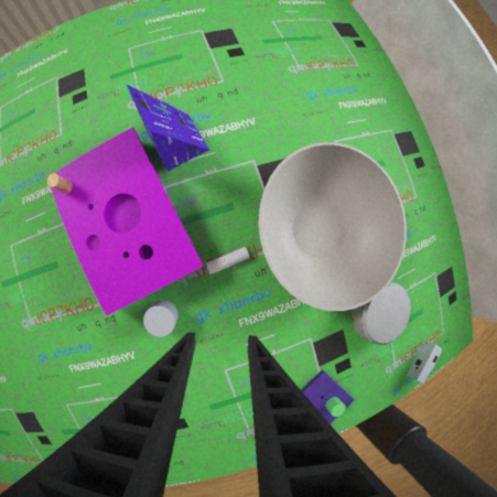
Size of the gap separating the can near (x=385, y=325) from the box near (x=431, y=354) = 88 millimetres
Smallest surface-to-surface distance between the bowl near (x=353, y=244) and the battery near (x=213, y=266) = 26 millimetres
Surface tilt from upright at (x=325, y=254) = 88°
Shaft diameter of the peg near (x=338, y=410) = 21 millimetres
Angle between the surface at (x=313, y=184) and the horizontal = 35°
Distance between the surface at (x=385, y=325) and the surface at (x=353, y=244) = 118 millimetres
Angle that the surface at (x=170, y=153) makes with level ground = 90°
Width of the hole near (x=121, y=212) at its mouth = 43 millimetres
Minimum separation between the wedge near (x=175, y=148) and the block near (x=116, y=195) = 12 millimetres
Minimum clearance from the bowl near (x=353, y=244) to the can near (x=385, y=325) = 20 millimetres
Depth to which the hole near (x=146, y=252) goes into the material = 20 millimetres
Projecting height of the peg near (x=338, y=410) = 20 millimetres
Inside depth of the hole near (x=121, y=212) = 12 millimetres
